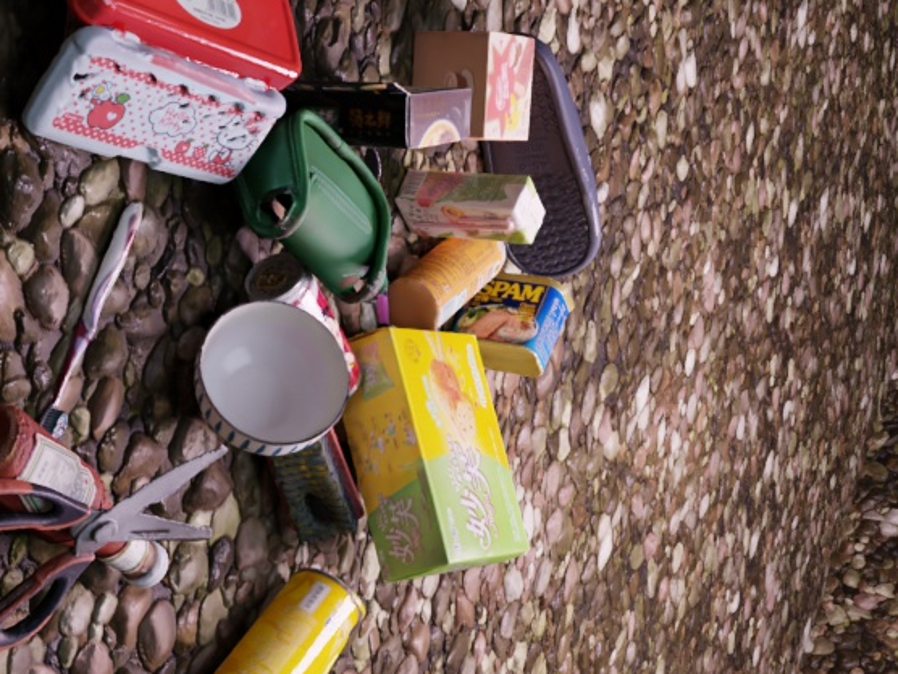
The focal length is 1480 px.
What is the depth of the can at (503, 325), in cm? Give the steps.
Opposite edges: (532, 275), (489, 368)
True span: about 10.1 cm
Apparent span = sqrt((532 - 489)^2 + (368 - 275)^2) = 102 px
Depth = focal length * true span / apparent span = 1480 * 10.1 / 102 = 146.5 cm
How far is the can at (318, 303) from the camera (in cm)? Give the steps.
Opposite edges: (251, 270), (360, 375)
True span: about 12.1 cm
Apparent span = sqrt((360 - 251)^2 + (375 - 270)^2) = 151 px
Depth = focal length * true span / apparent span = 1480 * 12.1 / 151 = 118.6 cm
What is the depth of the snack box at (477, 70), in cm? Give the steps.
Opposite edges: (411, 86), (532, 86)
True span: about 10.9 cm
Apparent span = 532 - 411 = 121 px
Depth = focal length * true span / apparent span = 1480 * 10.9 / 121 = 133.3 cm
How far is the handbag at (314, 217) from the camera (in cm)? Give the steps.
Opposite edges: (241, 171), (386, 285)
True span: about 13.8 cm
Apparent span = sqrt((386 - 241)^2 + (285 - 171)^2) = 184 px
Depth = focal length * true span / apparent span = 1480 * 13.8 / 184 = 111.0 cm
